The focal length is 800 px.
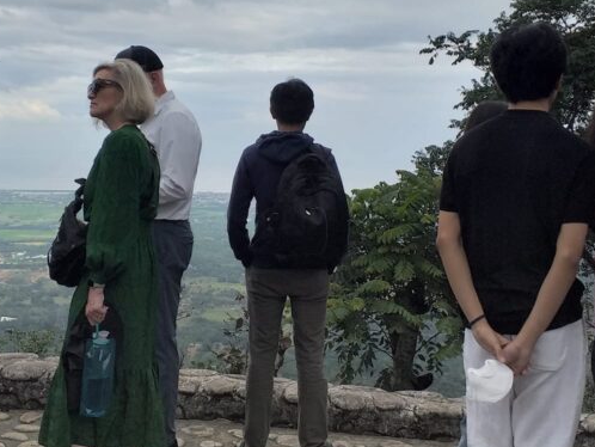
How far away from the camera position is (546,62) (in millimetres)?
2934

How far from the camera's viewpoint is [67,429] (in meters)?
3.72

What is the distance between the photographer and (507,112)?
3024 millimetres

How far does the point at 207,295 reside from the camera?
19.0 meters

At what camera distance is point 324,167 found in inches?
177

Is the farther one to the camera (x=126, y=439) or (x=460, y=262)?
(x=126, y=439)

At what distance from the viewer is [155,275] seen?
3824 mm

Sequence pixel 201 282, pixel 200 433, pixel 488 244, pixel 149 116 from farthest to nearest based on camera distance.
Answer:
pixel 201 282
pixel 200 433
pixel 149 116
pixel 488 244

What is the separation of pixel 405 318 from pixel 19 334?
17.2ft

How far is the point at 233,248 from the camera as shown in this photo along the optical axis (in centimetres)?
458

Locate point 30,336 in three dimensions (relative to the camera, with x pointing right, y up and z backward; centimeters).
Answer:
(-379, -160, -1119)

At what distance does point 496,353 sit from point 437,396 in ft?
9.61

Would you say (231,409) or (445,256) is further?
(231,409)

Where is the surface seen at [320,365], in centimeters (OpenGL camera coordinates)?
(13, -81, -470)

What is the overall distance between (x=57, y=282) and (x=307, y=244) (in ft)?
4.46

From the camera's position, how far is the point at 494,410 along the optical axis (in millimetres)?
3139

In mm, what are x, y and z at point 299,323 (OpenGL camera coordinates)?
(3, -564, -4626)

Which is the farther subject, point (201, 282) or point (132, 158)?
point (201, 282)

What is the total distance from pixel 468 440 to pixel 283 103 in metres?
2.09

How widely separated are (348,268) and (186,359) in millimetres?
3147

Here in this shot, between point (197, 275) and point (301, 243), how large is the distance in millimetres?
33385

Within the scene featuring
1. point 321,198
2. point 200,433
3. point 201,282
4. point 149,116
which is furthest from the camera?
point 201,282

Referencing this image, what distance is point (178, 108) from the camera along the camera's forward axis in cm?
431
